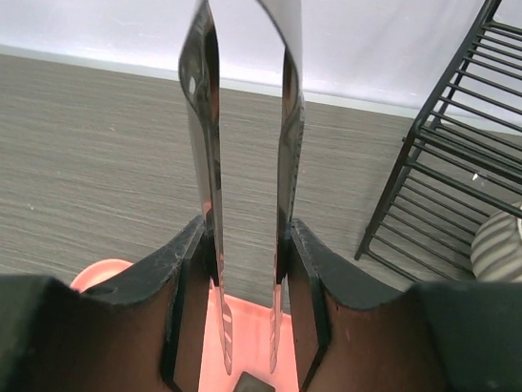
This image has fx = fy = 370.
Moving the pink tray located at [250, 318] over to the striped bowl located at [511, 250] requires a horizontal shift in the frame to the right.
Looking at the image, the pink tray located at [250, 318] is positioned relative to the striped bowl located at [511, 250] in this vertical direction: down.
